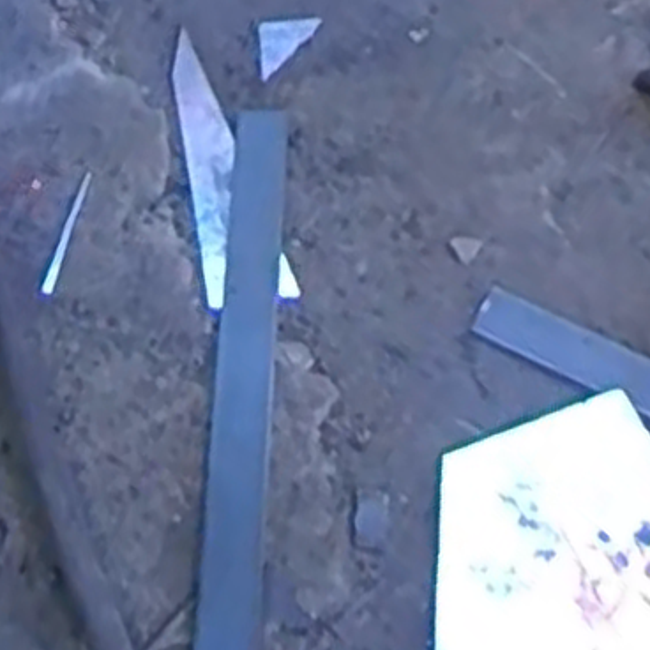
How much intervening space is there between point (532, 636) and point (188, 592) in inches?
4.94

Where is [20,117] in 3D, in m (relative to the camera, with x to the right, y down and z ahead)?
(-0.143, -0.097, 0.571)

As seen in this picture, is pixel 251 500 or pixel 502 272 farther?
pixel 502 272

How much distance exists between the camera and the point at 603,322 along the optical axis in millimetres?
524

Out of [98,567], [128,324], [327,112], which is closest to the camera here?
[98,567]

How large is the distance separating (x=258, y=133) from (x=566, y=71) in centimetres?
14.8

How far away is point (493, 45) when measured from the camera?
59.7 centimetres

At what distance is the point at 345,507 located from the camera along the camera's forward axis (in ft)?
1.574

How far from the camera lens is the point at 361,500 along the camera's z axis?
1.580 ft

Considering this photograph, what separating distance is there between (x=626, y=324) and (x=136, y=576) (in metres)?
0.224

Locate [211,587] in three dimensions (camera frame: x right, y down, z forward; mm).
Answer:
(-42, 97, 461)

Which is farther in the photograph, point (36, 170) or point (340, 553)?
point (36, 170)

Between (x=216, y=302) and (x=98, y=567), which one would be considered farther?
(x=216, y=302)

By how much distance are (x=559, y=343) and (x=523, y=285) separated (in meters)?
0.031

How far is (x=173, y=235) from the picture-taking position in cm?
54.0

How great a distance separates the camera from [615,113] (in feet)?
1.890

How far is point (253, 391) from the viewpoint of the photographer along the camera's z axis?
502mm

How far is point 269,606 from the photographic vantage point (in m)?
0.459

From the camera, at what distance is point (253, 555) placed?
468 millimetres

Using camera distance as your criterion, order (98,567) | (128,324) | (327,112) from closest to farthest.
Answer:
(98,567) → (128,324) → (327,112)

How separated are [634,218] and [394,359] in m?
0.127

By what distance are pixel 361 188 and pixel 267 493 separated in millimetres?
152

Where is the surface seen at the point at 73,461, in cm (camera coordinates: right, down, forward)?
(-9.9, 5.4, 48.6)
